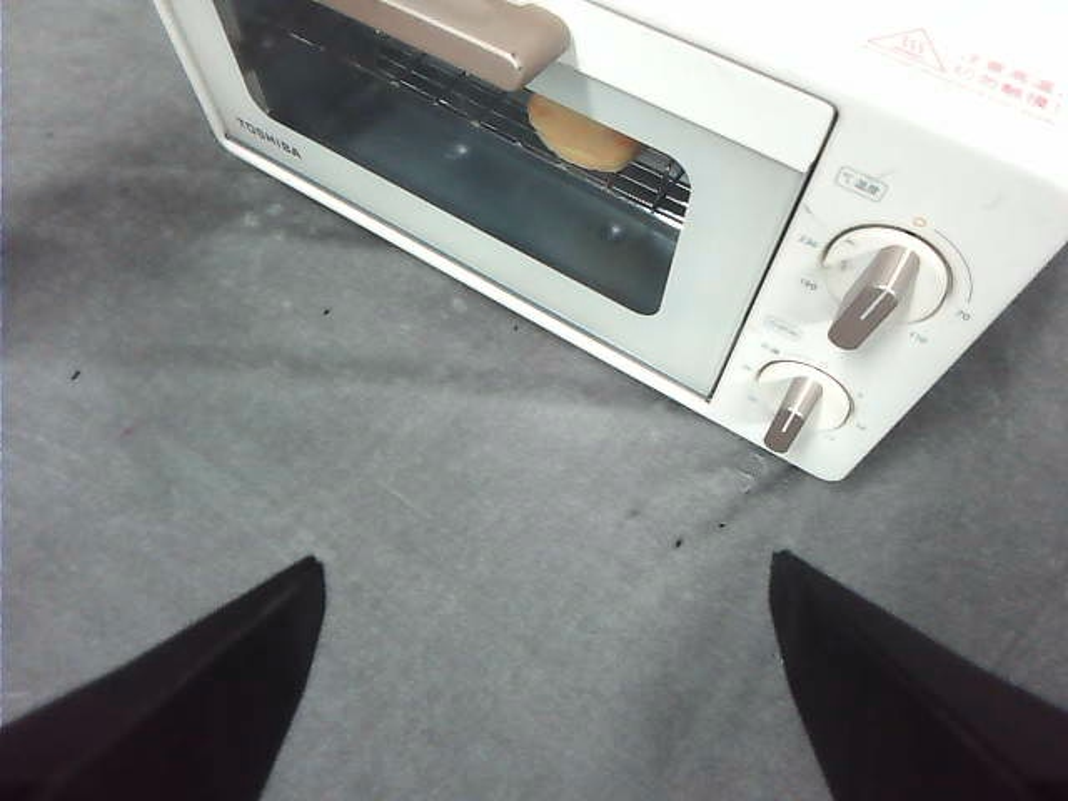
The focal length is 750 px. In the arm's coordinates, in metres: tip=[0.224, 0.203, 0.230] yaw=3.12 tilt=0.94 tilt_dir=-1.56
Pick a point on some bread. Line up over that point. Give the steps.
Bread: pixel (576, 137)
Going straight down, the gripper lands at: (562, 759)
Offset right in the picture ≈ 0.007 m
Offset up in the picture ≈ 0.199 m
Picture right, in the arm's axes = (cos(yaw), sin(yaw)) = (cos(3.12), sin(3.12)) = (-1.000, 0.022)
Picture up, in the arm's axes = (-sin(yaw), cos(yaw)) = (-0.022, -1.000)
Move = offset right × picture right + offset up × picture up = 0.007 × (-1.000, 0.022) + 0.199 × (-0.022, -1.000) = (-0.011, -0.199) m
New position = tip + move = (0.224, 0.203) + (-0.011, -0.199) = (0.213, 0.004) m
Length of the move = √((-0.011)² + (-0.199)²) = 0.199 m
Already lined up (within 0.02 m)? 0.199 ≥ 0.02, so no
